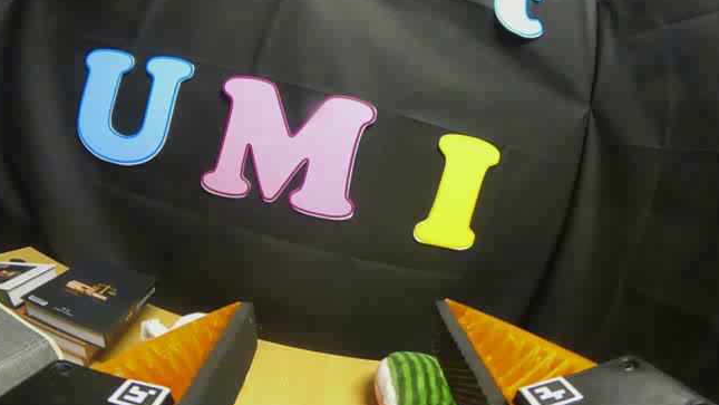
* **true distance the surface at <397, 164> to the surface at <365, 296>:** 15.7 inches
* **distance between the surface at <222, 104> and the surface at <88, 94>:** 16.3 inches
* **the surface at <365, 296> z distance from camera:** 36.7 inches
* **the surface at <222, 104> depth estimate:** 31.9 inches
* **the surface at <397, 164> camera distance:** 34.9 inches
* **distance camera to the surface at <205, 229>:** 33.8 inches
